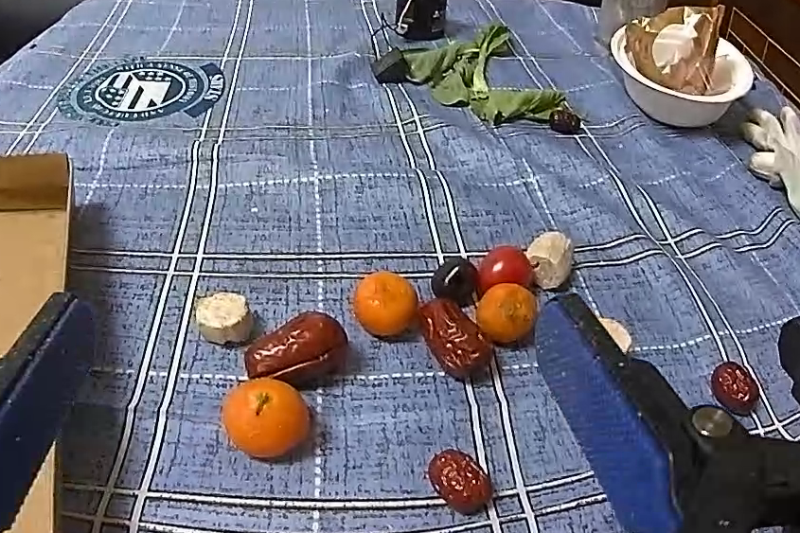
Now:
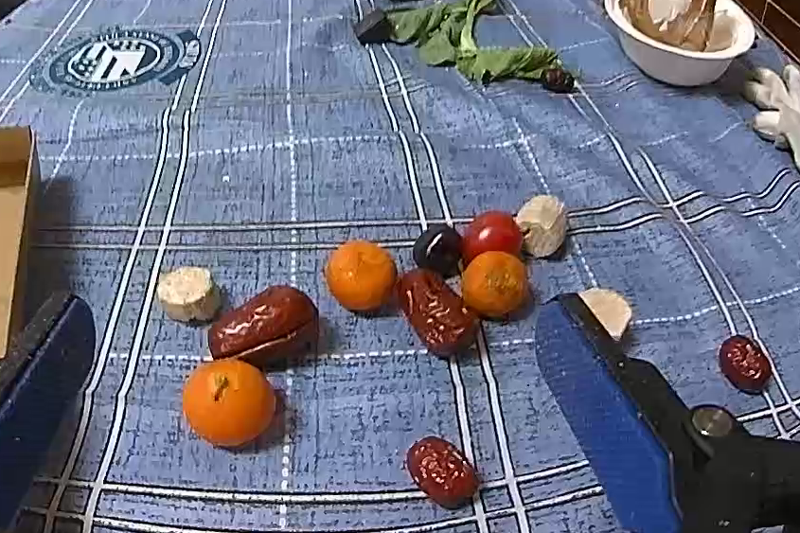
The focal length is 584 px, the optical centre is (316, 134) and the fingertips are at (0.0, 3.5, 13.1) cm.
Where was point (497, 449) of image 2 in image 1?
[509, 461]
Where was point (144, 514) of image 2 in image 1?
[187, 519]
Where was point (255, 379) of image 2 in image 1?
[291, 396]
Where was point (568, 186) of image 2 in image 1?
[574, 223]
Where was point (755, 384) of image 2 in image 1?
[744, 406]
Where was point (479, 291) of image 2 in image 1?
[493, 319]
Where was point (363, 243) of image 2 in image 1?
[386, 274]
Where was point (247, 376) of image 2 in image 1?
[284, 394]
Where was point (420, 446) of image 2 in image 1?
[441, 457]
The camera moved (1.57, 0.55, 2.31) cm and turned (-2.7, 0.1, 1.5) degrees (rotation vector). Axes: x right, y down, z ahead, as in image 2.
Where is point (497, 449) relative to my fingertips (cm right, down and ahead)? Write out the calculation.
Same point in image 1: (509, 461)
Lens distortion: too large to triangulate
Depth by eye ≈ 20.1 cm
Right of the camera ≈ 7.2 cm
Down from the camera ≈ 12.6 cm
From the fingertips = (right, down, depth) − fingertips = (7.2, 12.6, 20.1) − (0.0, 3.5, 13.1) = (7.2, 9.1, 7.0) cm
Between the fingers? no
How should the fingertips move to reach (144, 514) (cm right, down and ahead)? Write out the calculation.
Same point in image 1: (187, 519)
Lens distortion: too large to triangulate
Depth by eye ≈ 17.4 cm
Right of the camera ≈ -6.3 cm
Down from the camera ≈ 13.9 cm
From the fingertips = (right, down, depth) − fingertips = (-6.3, 13.9, 17.4) − (0.0, 3.5, 13.1) = (-6.3, 10.4, 4.3) cm
Between the fingers? no
